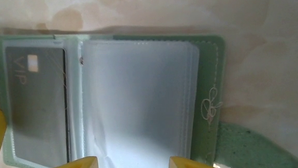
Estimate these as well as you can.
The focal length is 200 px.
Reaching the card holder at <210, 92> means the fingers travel 1.5 inches right, 1.1 inches up and 0.8 inches forward.
